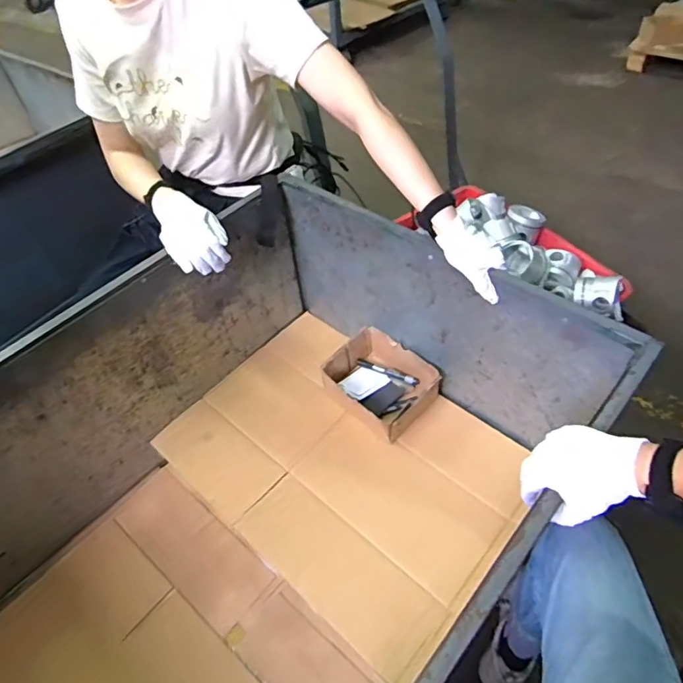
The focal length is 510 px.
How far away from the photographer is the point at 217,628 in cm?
91.1

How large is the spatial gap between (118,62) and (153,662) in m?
1.033

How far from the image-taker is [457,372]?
1002 millimetres

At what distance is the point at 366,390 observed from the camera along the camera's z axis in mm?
1059

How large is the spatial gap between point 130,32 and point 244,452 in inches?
30.01

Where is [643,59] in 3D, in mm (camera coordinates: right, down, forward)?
(1326, -1239, 2264)

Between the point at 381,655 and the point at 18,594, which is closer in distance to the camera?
the point at 381,655

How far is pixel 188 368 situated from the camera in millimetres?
1041

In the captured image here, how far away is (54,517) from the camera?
93.0cm

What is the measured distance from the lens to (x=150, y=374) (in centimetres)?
97.3

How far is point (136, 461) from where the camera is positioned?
1.057 m

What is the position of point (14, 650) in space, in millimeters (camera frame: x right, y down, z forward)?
(-571, 540, 901)

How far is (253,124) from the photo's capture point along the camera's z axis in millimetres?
921

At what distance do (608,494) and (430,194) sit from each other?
0.478 m

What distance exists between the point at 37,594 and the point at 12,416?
0.395 meters

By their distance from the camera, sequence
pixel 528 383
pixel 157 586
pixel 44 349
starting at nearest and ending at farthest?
pixel 44 349, pixel 528 383, pixel 157 586

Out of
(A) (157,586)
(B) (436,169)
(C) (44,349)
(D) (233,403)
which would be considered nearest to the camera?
(C) (44,349)

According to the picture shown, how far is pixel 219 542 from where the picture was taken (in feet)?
3.271

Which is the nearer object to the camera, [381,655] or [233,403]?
[381,655]

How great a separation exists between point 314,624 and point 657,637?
0.529 meters

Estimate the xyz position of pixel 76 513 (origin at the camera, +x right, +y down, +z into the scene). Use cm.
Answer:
(-49.7, 32.3, 96.4)

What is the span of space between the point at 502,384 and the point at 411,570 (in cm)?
35.9

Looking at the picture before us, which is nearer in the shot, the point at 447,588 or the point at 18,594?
the point at 447,588
